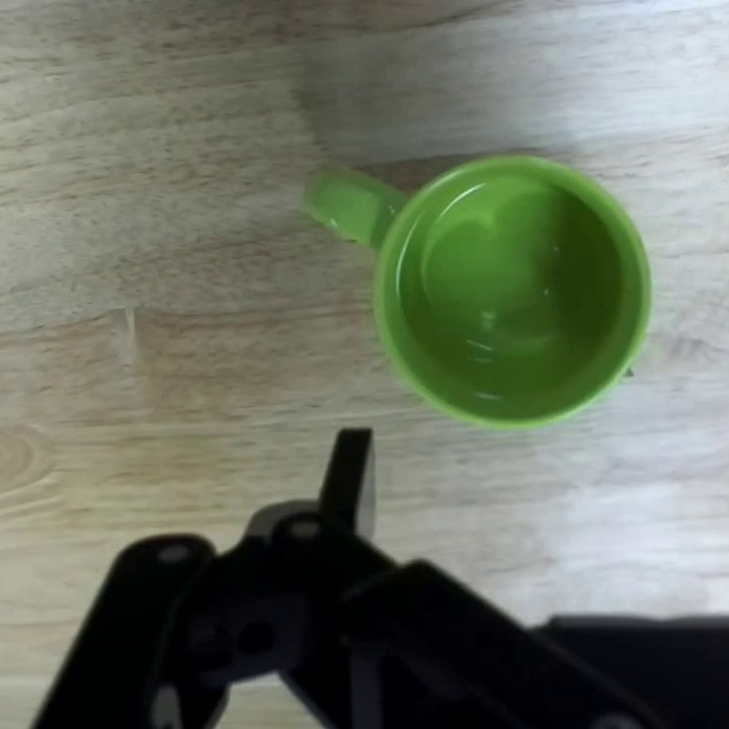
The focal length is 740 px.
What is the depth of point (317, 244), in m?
0.325
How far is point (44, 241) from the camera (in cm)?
33.5
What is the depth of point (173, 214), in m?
0.327
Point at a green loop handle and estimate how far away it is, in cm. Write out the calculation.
Pixel: (350, 200)
Edges: (336, 233), (365, 175)
Apparent size = √((365 - 336)² + (233 - 175)²) = 65 px
Real size ≈ 2.1 cm
Depth = focal length · real size / apparent size = 740 · 2.1 / 65 = 23.9 cm
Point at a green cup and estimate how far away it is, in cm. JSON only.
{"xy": [512, 274], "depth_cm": 28.8}
